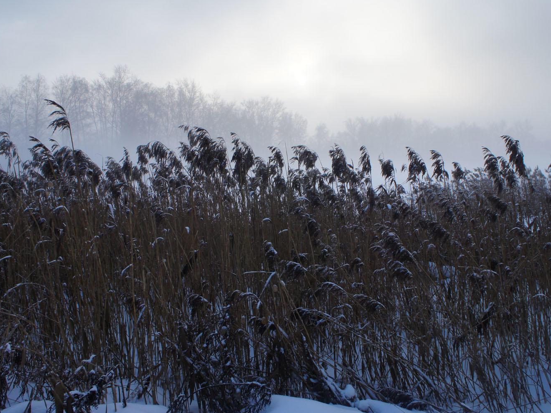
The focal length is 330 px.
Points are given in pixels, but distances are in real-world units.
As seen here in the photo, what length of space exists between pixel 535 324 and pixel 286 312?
6.49 feet

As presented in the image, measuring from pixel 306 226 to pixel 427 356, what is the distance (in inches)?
52.7

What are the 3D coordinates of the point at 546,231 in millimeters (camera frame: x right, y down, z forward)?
(3420, 315, 4062)

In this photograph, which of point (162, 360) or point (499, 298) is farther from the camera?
point (499, 298)

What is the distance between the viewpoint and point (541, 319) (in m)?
2.91

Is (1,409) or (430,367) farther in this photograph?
(430,367)

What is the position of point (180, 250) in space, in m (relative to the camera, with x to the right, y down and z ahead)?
(-0.84, 0.39, 2.92)

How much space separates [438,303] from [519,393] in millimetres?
740

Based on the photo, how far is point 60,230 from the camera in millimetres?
2458

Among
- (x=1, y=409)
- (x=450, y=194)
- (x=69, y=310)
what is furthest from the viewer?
(x=450, y=194)

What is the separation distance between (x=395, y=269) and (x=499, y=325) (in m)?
1.12

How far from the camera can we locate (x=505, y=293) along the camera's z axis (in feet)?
8.47

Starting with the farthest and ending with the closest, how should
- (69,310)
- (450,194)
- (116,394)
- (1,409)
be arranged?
(450,194) → (69,310) → (116,394) → (1,409)

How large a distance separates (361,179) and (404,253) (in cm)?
351

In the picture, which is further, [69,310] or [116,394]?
[69,310]

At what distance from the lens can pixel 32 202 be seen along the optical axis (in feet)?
10.4

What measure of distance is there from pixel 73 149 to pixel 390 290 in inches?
113

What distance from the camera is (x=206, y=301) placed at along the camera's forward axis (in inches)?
80.9

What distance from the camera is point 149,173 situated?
587cm

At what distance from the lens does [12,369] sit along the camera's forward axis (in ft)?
4.95

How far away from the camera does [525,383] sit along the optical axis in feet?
6.91

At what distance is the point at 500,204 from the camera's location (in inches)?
141

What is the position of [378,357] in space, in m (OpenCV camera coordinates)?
(0.75, 1.09, 2.34)
